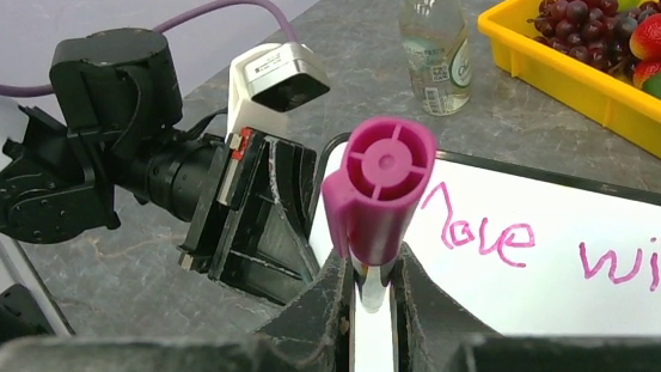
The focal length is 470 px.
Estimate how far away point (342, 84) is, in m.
0.607
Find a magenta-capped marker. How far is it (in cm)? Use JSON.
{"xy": [389, 175], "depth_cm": 6.2}
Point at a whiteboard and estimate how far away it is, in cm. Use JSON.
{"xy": [545, 256], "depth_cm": 23.0}
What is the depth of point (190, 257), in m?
0.280
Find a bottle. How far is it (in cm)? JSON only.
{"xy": [432, 17], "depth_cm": 44.1}
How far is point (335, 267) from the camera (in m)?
0.125
